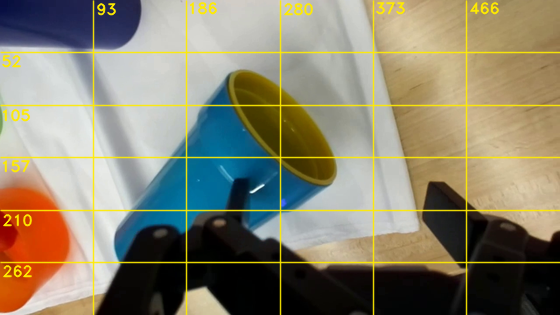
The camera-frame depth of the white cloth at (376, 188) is 9in.
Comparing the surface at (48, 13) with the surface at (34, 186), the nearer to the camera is the surface at (48, 13).
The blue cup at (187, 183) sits 7in from the camera.
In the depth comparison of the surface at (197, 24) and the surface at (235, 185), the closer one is the surface at (235, 185).
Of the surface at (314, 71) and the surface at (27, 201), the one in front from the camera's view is the surface at (314, 71).
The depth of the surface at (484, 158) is 8in.
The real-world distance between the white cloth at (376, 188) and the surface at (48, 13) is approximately 9in.
